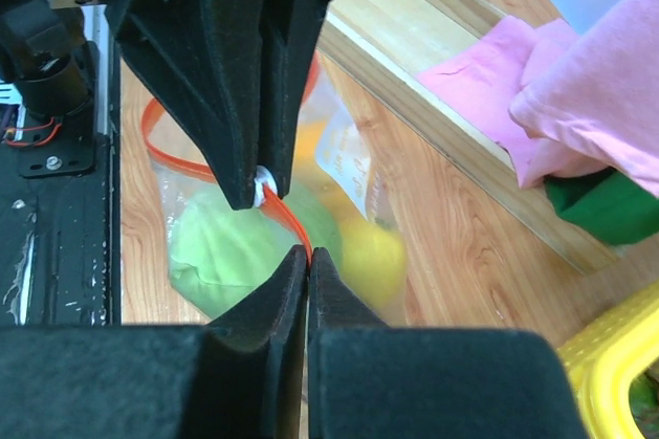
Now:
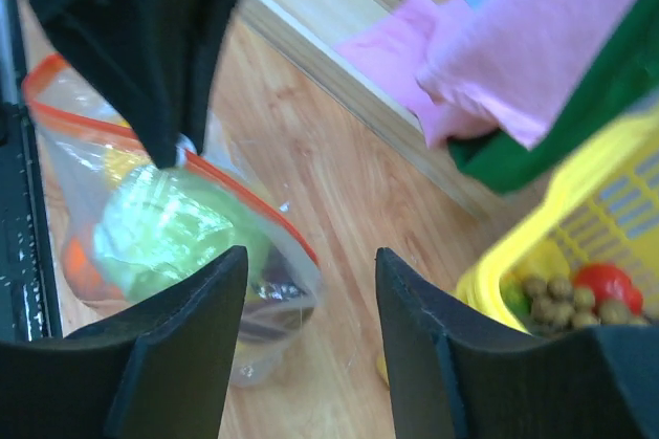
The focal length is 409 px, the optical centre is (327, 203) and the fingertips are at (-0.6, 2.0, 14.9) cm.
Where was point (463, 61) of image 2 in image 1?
[570, 90]
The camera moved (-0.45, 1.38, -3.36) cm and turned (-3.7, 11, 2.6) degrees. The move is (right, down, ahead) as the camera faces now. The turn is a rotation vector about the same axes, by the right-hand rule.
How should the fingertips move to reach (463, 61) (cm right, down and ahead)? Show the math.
In image 1: (570, 90)
Lens distortion: small
Corrected for the turn = (570, 90) rotated by (3.7, -11, -2.6) degrees = (472, 64)
Shift in x = 472 − 463 = 9 px, too small to triangulate
Estimated depth ≈ 31.9 cm
Right of the camera ≈ 10.7 cm
Down from the camera ≈ -11.2 cm
Offset = (right, down, depth) − fingertips = (10.7, -11.2, 31.9) − (-0.6, 2.0, 14.9) = (11.3, -13.2, 17.0) cm
Between the fingers? no
